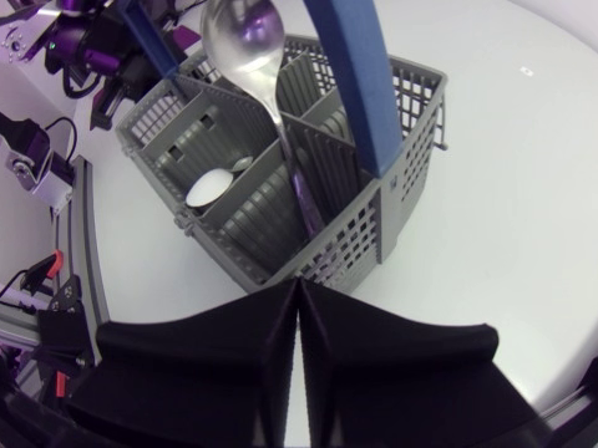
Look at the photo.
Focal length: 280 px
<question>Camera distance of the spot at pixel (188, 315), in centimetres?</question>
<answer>~24.6 cm</answer>
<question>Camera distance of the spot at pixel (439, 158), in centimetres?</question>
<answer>~23.8 cm</answer>
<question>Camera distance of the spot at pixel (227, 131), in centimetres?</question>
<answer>~23.2 cm</answer>
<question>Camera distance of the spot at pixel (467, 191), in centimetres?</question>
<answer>~21.7 cm</answer>
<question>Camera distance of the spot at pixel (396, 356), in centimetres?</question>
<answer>~4.0 cm</answer>
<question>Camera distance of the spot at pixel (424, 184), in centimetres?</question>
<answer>~21.7 cm</answer>
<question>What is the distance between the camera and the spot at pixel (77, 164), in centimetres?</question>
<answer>~38.6 cm</answer>
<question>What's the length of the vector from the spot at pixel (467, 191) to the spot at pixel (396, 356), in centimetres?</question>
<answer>~22.6 cm</answer>
